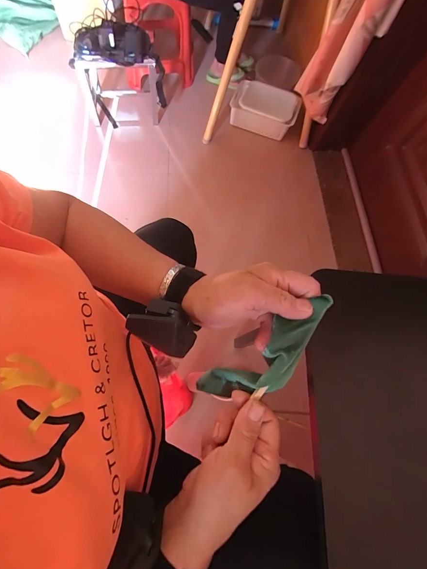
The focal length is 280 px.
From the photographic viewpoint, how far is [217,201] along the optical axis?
1.239 metres

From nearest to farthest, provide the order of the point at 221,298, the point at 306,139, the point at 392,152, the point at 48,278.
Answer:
the point at 48,278, the point at 221,298, the point at 392,152, the point at 306,139

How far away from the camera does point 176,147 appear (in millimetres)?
1304

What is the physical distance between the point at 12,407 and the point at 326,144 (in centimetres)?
159.2

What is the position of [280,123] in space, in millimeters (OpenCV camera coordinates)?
(303, -752, 1273)

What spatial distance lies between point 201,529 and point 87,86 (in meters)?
1.459

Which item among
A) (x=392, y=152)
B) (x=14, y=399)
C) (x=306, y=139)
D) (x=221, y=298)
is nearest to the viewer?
(x=14, y=399)

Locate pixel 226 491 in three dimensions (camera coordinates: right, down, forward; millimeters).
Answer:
(8, 167, 256)

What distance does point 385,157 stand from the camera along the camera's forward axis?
120.2 centimetres

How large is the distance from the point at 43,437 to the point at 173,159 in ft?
4.305

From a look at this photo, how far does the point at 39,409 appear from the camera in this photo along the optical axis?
0.178 meters

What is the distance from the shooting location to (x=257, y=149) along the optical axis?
1.333 metres

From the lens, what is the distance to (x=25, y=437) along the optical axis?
0.165 m

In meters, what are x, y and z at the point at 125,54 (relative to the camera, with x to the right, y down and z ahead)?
(-0.337, -0.883, 0.964)

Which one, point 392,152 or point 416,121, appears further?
point 392,152

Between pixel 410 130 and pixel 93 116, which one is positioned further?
pixel 93 116

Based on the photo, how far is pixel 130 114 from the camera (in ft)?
4.351

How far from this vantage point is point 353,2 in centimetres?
79.1

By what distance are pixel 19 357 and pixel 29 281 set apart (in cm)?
5.2

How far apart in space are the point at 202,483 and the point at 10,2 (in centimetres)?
212.3

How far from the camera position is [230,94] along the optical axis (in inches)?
56.65

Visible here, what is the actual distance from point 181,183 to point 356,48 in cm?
76.6

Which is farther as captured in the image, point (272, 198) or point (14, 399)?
point (272, 198)
